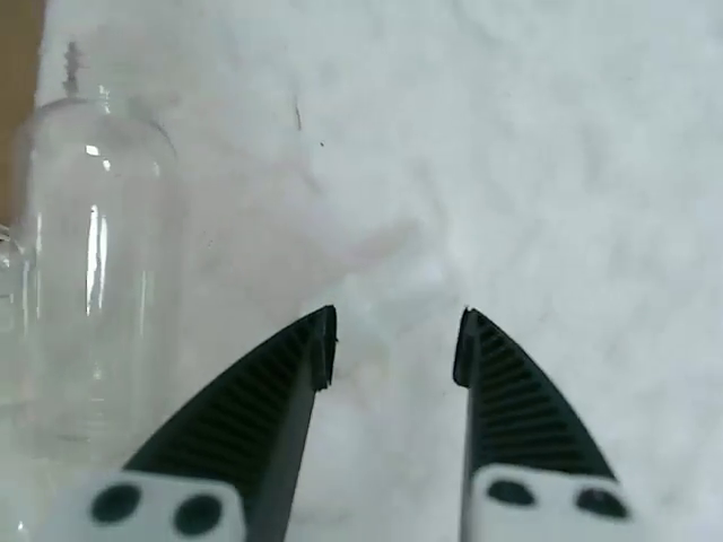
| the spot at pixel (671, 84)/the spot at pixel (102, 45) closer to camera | The spot at pixel (671, 84) |
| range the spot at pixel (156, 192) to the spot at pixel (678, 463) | 17 cm |
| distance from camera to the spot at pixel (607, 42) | 13 cm |
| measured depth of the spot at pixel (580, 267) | 14 cm |
